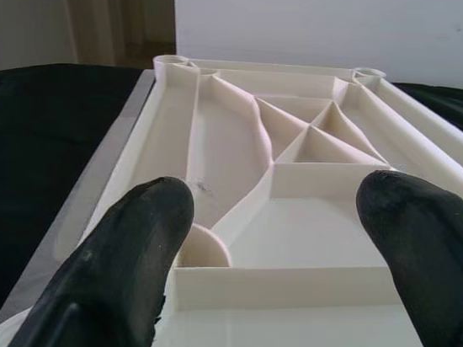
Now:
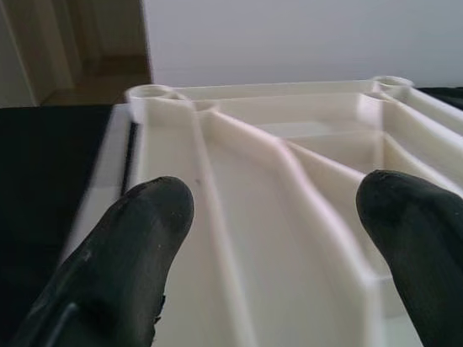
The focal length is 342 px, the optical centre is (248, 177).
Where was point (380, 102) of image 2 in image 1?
[347, 84]
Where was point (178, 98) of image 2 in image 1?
[191, 65]
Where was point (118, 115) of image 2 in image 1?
[145, 76]
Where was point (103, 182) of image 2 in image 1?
[127, 112]
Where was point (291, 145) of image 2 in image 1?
[260, 100]
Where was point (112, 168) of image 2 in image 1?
[134, 105]
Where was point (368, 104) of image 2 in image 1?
[338, 84]
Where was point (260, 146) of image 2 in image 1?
[240, 101]
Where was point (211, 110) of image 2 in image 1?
[212, 75]
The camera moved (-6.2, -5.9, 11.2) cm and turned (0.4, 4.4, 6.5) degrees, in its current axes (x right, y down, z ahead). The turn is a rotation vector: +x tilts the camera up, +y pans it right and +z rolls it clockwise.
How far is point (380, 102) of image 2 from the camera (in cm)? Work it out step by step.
Same point in image 1: (347, 84)
Lens distortion: small
Corrected for the turn = (347, 84) rotated by (-0.4, -4.4, -6.5) degrees = (308, 79)
Disparity in x = 308 - 380 = -72 px
Pixels from centre = 308 - 248 = 60 px
Depth = (focal length · move right - pixels from centre · move ahead) / disparity = (342 · (-6.2) - 60 · 11.2) / (-72) = (-2120.4 - 672) / (-72) = -2792.4 / (-72) = 38.8 cm
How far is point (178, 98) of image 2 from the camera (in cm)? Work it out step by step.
Same point in image 1: (191, 65)
Lens distortion: small
Corrected for the turn = (191, 65) rotated by (-0.4, -4.4, -6.5) degrees = (151, 74)
Disparity in x = 151 - 178 = -27 px
Pixels from centre = 151 - 248 = -97 px
Depth = (focal length · move right - pixels from centre · move ahead) / disparity = (342 · (-6.2) - (-97) · 11.2) / (-27) = (-2120.4 - (-1086.4)) / (-27) = -1034 / (-27) = 38.3 cm
